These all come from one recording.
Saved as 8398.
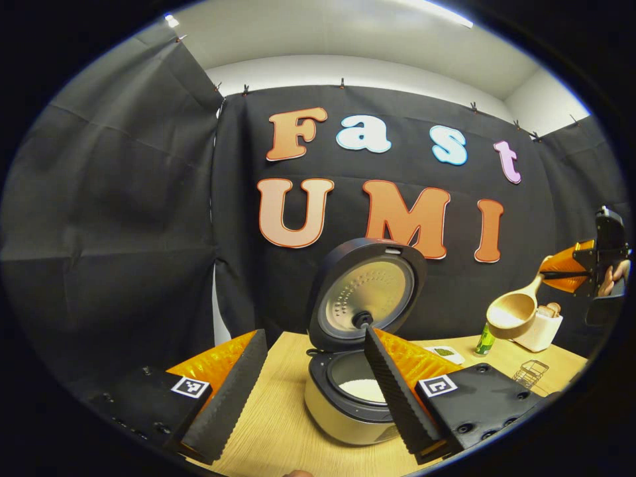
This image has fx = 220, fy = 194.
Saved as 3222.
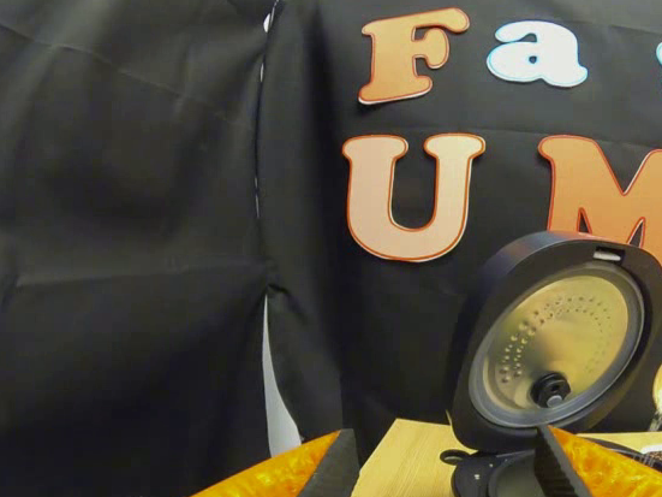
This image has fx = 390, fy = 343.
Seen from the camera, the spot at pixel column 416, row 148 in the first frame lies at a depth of 765 millimeters.
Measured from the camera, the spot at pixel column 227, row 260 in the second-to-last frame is 887 millimeters away.
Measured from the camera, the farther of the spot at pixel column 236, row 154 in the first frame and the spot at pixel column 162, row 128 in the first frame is the spot at pixel column 236, row 154 in the first frame.
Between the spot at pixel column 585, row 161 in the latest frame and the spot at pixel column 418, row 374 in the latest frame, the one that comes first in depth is the spot at pixel column 585, row 161 in the latest frame.
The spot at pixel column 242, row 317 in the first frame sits 907 millimeters from the camera.
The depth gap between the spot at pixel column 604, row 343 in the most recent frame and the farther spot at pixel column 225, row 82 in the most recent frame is 533 millimeters.
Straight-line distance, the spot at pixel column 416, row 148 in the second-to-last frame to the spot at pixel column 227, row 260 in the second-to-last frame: 1005 millimeters.
